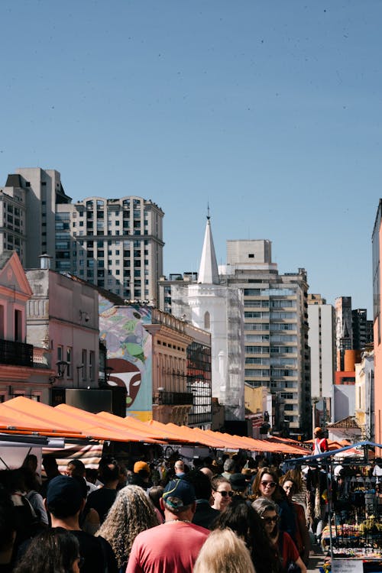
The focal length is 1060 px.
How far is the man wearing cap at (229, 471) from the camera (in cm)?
1514.8
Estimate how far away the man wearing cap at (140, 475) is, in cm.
1258.6
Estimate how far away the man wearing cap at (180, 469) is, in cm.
1547.7
